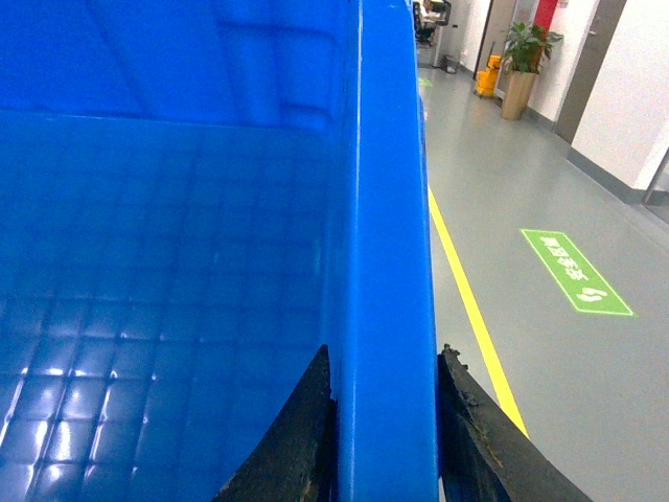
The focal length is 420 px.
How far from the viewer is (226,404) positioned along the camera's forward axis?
21.0 centimetres

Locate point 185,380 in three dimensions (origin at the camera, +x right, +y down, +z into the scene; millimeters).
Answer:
(-80, 62, 214)

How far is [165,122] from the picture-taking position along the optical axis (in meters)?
0.279

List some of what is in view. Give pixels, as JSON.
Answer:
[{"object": "green floor sign", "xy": [578, 272]}, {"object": "potted plant", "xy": [523, 52]}]

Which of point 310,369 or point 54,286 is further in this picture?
point 54,286

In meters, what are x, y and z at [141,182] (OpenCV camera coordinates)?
(-0.126, -0.048, 0.262)

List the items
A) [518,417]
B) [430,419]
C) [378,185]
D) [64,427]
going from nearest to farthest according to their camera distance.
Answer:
[430,419], [378,185], [64,427], [518,417]

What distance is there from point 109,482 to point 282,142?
21.2cm

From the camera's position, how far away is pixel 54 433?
0.208 m

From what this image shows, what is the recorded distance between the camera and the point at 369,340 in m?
0.075

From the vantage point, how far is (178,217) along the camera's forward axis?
25.4cm

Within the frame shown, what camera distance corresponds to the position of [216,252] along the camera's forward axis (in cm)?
24.6

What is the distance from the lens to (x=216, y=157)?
0.271 m

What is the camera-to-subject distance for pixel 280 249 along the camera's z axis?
0.817 ft

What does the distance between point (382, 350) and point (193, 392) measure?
0.551ft

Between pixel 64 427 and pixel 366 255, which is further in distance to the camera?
pixel 64 427

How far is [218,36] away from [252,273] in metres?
0.126

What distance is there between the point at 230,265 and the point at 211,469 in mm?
109
